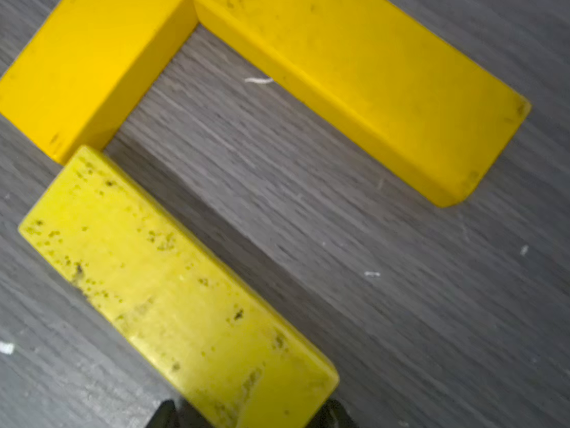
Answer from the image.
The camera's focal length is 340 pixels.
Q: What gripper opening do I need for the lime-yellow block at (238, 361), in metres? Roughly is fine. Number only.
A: 0.03
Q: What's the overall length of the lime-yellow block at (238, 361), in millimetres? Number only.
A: 87
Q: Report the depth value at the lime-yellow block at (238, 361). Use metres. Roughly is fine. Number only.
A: 0.09
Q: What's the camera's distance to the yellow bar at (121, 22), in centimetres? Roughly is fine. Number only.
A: 10
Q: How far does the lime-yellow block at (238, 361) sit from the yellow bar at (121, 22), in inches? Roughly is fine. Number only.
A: 4
